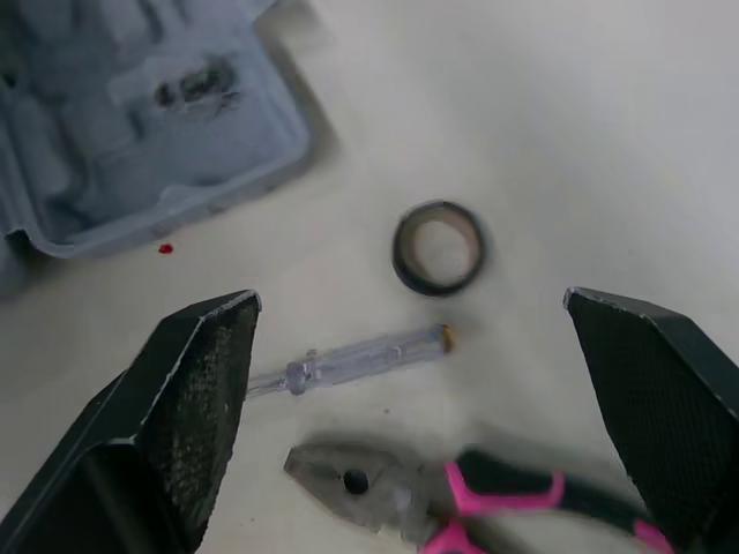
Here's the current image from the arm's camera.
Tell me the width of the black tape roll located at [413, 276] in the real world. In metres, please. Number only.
0.043
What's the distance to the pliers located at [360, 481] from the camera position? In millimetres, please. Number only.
171
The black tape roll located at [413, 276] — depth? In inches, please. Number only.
8.0
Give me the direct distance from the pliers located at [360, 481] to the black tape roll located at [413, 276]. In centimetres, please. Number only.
8.7
